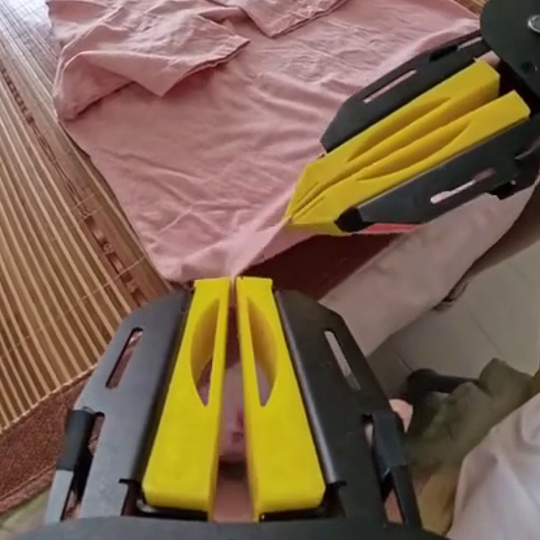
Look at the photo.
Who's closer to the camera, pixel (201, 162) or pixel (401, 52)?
Pixel (201, 162).

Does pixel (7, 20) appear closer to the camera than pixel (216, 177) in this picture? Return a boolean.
False

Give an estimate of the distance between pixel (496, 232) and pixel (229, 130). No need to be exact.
~373 mm.

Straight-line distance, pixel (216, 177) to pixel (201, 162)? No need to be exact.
~29 mm.

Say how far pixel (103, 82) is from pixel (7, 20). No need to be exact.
~460 mm.

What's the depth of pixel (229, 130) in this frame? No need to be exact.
~415 mm.

